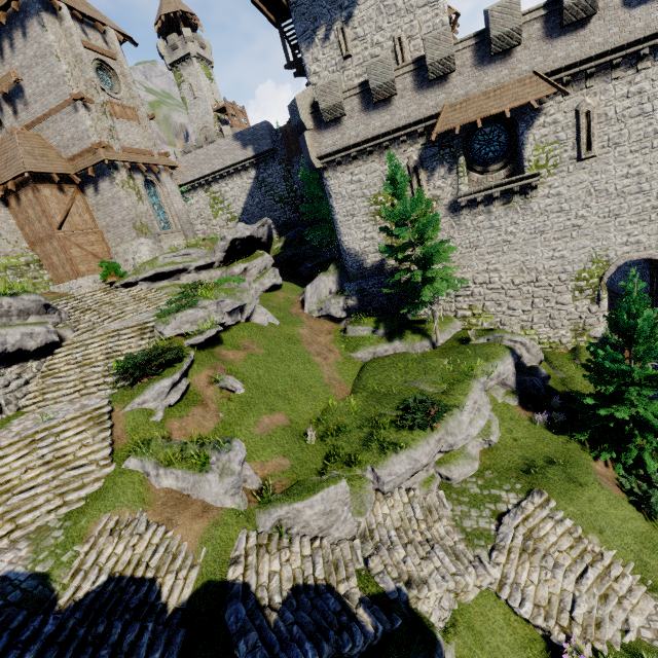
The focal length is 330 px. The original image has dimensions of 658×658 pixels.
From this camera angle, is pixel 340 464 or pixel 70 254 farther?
pixel 70 254

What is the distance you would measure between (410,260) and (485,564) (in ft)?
46.5

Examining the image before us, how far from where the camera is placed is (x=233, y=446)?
36.1ft

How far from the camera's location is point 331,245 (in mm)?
32625

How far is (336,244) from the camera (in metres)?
32.7

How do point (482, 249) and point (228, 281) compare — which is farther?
point (228, 281)

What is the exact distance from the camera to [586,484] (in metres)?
12.5

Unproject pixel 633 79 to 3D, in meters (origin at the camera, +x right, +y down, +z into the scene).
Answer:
(14.54, -11.89, 15.70)

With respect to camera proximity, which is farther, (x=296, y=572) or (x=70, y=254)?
(x=70, y=254)

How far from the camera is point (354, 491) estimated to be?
1197 centimetres

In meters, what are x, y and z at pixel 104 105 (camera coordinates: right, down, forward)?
(-14.65, -14.58, 21.45)

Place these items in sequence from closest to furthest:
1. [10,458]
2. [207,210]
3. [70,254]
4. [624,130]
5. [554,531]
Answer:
[10,458] < [554,531] < [624,130] < [70,254] < [207,210]

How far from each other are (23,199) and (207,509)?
2311 centimetres

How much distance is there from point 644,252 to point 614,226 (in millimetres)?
2141

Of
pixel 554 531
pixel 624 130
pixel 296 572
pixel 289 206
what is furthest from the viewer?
pixel 289 206

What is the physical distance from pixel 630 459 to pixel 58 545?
19.5 meters

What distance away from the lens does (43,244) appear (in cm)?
2150

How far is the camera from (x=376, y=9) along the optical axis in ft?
70.9

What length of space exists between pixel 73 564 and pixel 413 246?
1799 centimetres

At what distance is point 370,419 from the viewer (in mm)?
15023

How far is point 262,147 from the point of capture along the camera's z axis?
111 feet

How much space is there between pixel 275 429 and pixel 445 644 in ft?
28.0

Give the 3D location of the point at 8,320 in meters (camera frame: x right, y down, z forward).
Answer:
(-13.86, -0.38, 14.24)
